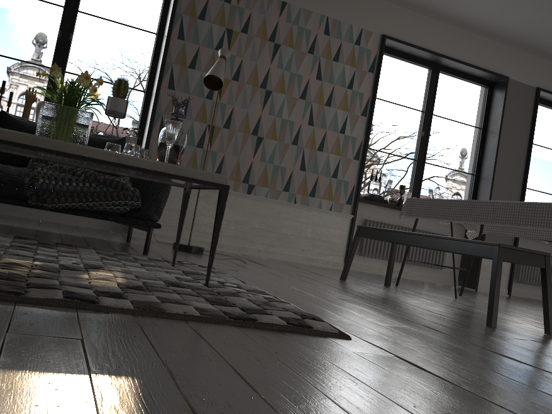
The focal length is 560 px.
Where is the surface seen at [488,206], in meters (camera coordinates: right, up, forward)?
(1.53, 0.01, 4.02)

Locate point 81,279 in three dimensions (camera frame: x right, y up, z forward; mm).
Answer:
(-689, -256, 1969)

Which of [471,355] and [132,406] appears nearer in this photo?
[132,406]

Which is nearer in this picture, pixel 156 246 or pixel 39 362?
pixel 39 362

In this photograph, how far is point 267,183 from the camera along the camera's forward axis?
18.6 feet

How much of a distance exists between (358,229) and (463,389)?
3052 mm

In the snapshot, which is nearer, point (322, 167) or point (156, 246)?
point (156, 246)

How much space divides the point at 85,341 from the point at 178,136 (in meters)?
1.72

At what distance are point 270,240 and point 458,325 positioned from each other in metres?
3.01

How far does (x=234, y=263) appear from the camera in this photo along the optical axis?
4252 millimetres

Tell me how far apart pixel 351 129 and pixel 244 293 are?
3.99m

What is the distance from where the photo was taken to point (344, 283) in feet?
13.9

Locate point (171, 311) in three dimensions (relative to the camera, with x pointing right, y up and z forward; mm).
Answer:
(-317, -316, 1705)

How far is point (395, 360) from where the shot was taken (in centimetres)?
169

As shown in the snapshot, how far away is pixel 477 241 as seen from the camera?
10.7 ft

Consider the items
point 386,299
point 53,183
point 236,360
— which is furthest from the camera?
point 386,299

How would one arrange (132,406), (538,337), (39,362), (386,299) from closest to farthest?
(132,406) < (39,362) < (538,337) < (386,299)

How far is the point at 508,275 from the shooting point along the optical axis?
689 centimetres

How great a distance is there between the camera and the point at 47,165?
3463 millimetres

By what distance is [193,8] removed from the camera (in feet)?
17.4

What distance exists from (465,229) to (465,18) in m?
2.53

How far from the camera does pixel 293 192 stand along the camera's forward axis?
5.77 m

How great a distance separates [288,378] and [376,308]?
1.78 metres
